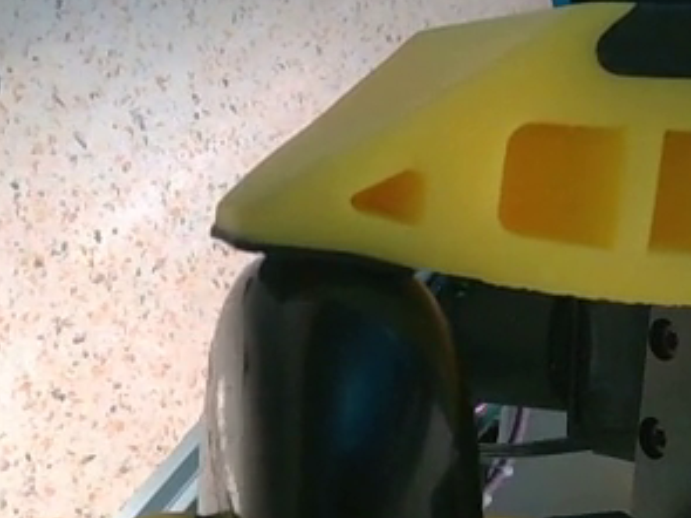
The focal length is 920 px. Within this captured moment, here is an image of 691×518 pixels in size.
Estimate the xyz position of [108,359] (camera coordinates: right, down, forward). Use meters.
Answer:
(-0.074, 0.031, 0.283)

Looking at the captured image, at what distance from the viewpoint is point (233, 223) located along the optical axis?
0.278 ft

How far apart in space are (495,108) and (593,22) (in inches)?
0.44

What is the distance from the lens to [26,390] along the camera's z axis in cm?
25.7

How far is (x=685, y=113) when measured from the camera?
0.08 m

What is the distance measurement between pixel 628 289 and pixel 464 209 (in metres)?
0.02

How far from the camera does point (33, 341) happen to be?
0.848 ft

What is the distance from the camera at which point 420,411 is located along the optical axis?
0.07 metres

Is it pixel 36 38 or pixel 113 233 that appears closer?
pixel 36 38

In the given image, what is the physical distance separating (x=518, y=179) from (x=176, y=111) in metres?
0.24

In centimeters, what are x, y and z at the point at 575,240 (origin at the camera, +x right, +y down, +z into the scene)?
(2.1, -0.2, 8.3)

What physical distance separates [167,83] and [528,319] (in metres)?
0.21

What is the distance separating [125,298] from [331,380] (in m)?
0.23

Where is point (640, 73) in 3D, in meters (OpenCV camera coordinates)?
(0.025, -0.016, 0.078)

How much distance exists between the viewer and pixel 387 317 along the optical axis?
0.07 meters

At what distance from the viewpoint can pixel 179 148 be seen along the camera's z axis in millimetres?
308

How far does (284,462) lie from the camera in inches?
2.74

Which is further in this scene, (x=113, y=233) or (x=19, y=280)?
(x=113, y=233)

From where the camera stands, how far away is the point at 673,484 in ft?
0.48

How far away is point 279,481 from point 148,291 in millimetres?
236
